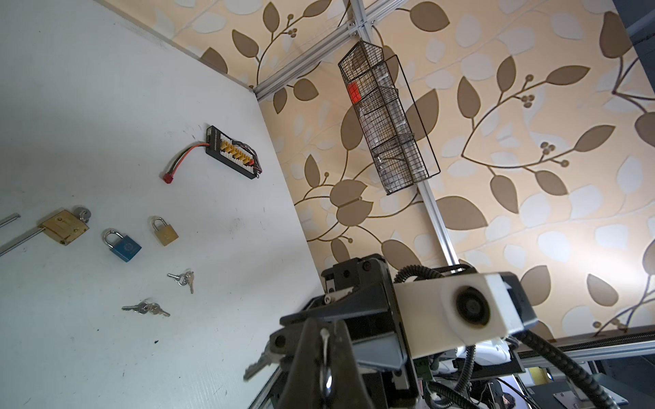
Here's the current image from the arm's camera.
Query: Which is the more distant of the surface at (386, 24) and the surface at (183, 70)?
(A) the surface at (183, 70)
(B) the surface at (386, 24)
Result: (B)
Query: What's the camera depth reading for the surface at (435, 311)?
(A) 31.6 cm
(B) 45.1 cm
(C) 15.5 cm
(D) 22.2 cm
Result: (C)
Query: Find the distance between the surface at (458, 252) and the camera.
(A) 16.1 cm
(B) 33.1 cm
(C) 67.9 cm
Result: (C)
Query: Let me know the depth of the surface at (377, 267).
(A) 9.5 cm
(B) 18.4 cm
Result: (B)
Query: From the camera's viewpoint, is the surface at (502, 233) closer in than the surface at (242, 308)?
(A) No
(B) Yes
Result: (A)
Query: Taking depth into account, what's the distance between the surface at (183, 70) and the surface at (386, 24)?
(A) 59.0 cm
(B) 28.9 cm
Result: (A)
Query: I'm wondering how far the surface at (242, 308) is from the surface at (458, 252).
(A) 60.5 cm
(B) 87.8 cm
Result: (A)
